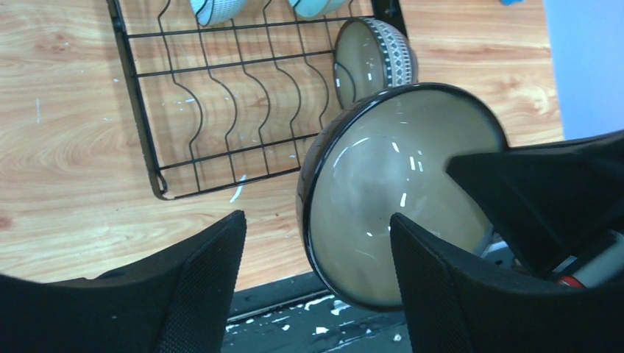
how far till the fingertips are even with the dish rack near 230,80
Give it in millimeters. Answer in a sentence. Along the gripper's pointing direction, the dish rack near 230,80 lies ahead of the fingertips by 225 mm.
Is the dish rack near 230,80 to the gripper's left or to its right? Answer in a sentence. The side of the gripper that the dish rack near 230,80 is on is the left.
